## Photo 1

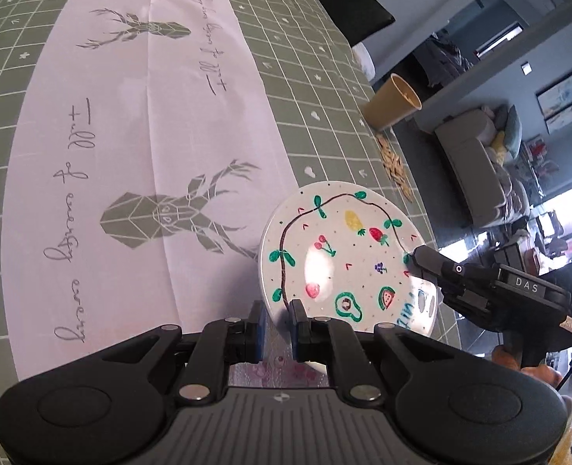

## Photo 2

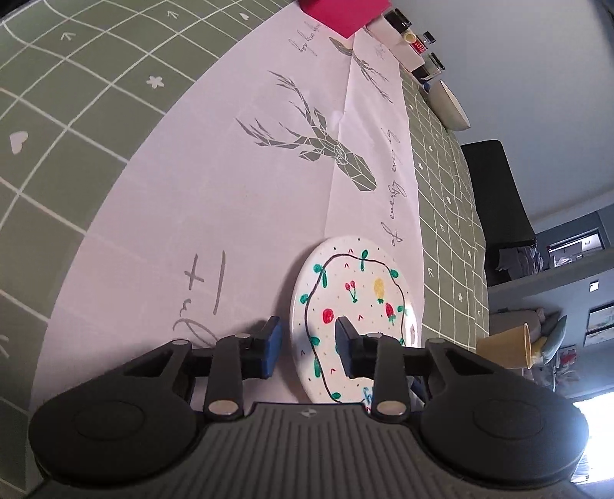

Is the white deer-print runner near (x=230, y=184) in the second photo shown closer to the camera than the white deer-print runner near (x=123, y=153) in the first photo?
yep

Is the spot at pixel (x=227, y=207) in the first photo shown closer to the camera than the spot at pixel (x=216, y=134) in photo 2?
nope

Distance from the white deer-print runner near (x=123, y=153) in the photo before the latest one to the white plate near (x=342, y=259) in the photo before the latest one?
205 millimeters

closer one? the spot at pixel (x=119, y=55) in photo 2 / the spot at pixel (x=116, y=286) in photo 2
the spot at pixel (x=116, y=286) in photo 2

